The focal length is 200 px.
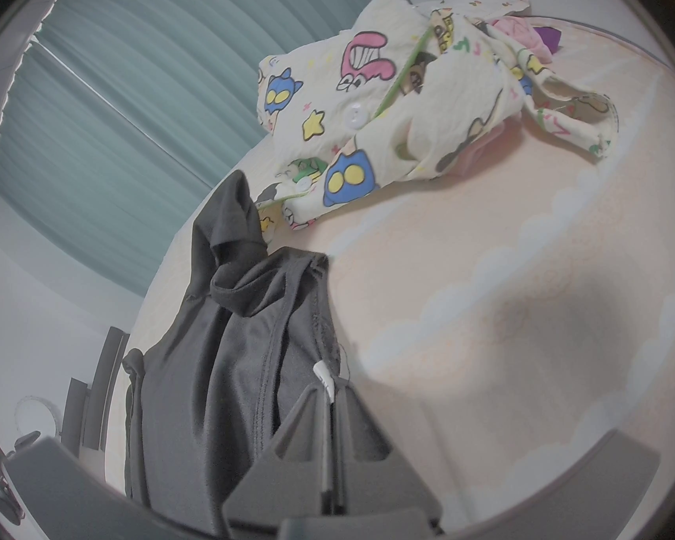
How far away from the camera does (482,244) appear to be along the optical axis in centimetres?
8.4

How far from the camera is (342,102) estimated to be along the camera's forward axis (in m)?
0.10

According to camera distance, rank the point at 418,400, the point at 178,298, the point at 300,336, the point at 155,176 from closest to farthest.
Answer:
the point at 418,400, the point at 300,336, the point at 178,298, the point at 155,176

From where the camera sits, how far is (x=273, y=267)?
13.9 centimetres

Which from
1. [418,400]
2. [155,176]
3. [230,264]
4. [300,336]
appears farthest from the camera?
[155,176]

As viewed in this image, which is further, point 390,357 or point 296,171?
point 296,171

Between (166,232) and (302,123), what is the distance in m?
1.93

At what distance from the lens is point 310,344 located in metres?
0.10

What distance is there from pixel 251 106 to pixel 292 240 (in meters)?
1.42

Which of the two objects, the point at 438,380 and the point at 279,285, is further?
the point at 279,285

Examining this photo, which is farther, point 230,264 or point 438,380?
point 230,264

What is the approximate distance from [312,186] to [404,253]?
3.47 inches

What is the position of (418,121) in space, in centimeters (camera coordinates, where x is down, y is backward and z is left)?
(-7.3, -8.5, -4.1)

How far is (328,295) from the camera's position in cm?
11.8

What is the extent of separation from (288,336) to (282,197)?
118mm

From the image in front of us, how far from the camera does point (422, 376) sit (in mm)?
72

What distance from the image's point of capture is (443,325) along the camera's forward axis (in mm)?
78

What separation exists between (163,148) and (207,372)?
1651 mm

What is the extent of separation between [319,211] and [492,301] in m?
0.12

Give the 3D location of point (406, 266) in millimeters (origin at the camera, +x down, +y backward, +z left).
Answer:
(-2, -101, -35)

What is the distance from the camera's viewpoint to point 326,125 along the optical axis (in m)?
0.12

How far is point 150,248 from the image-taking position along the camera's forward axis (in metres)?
1.43

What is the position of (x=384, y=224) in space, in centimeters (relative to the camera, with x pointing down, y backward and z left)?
(-2.8, -12.4, -2.9)
